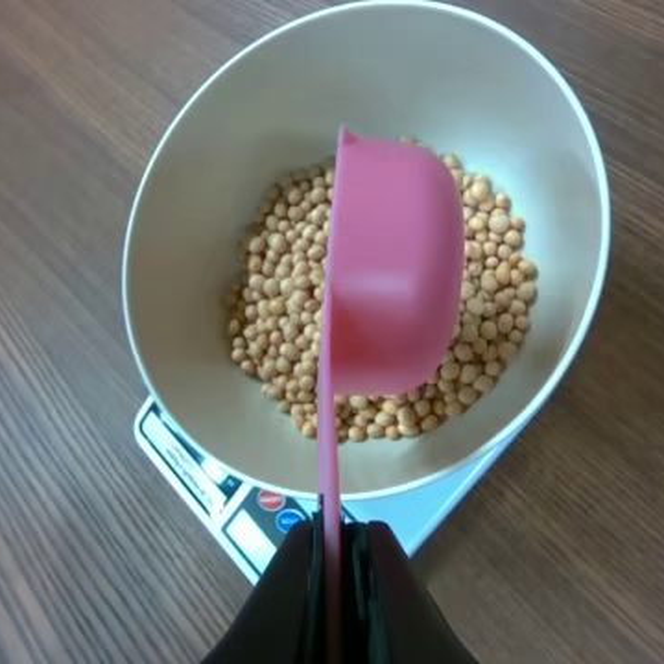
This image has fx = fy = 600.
Query: Would moving the gripper 20 centimetres in its pointing direction leave it still before the bowl at <382, 67>? (Y/N)
Result: N
Query: Measured only along the gripper's pointing direction, how far away from the fingertips is the white scale at <248, 515>? No need to be exact. Don't use digits.
Result: fifteen centimetres
Query: How much higher or lower than the tool line is the bowl at <382, 67>, as seen by the wrist camera? No need to be exact. Don't use digits.
Result: up seven centimetres
